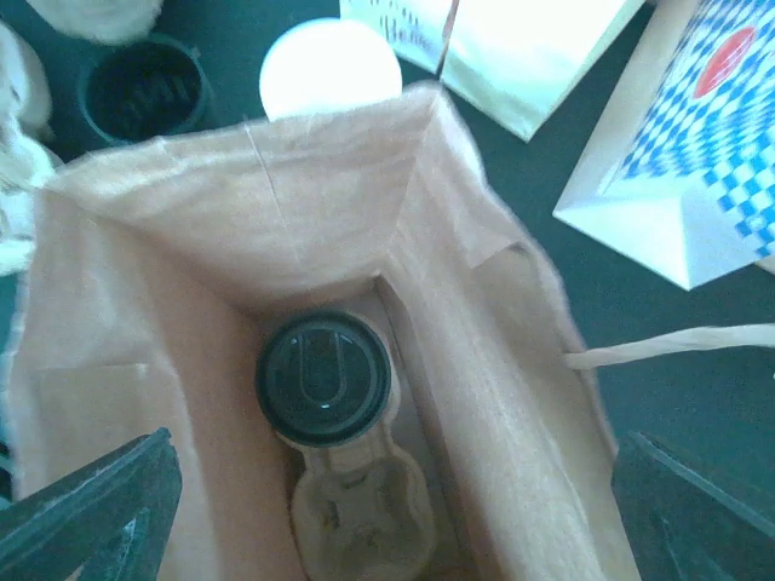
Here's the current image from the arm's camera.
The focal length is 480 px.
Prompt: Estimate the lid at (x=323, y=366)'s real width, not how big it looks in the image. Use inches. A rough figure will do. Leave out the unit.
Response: 3

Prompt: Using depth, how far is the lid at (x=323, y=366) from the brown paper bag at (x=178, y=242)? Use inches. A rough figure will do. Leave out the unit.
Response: 5

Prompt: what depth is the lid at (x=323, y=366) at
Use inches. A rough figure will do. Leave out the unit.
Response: 12

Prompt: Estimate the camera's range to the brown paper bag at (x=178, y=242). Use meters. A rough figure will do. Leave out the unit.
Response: 0.20

